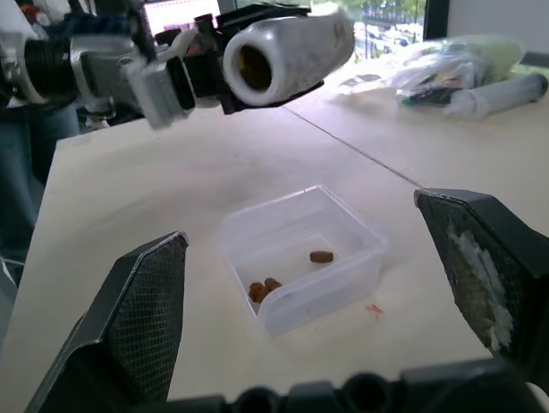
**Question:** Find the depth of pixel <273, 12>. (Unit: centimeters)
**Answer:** About 24.7 cm from the camera.

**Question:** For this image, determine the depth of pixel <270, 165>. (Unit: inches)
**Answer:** Approximately 17.7 in.

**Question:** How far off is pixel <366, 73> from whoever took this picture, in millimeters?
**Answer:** About 626 mm.

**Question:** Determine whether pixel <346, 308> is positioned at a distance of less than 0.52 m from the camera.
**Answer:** Yes

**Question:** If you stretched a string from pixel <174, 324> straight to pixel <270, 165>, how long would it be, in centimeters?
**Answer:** Just about 37.7 cm.

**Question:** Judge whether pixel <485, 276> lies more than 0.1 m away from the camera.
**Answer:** No

